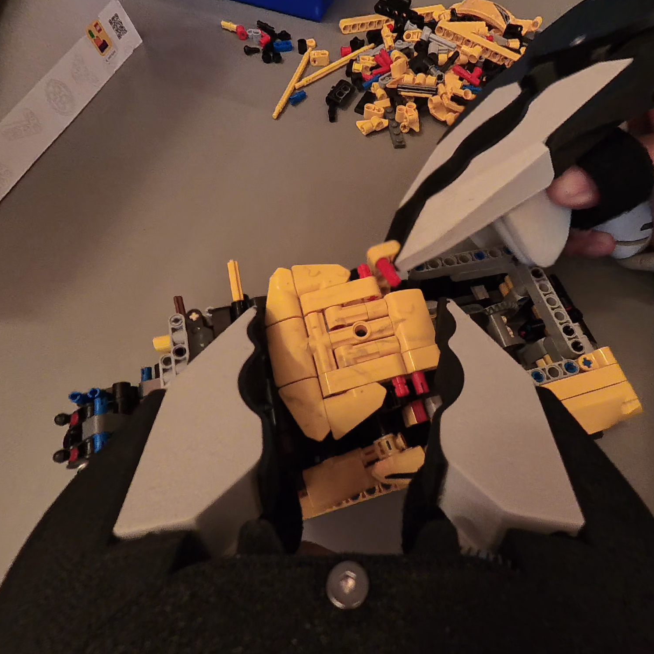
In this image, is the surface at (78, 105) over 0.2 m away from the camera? yes
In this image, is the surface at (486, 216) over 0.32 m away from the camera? no
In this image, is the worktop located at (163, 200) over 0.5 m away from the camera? no
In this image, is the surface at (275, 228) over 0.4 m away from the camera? no
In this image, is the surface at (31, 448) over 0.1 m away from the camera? yes
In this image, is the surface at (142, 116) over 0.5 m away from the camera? no
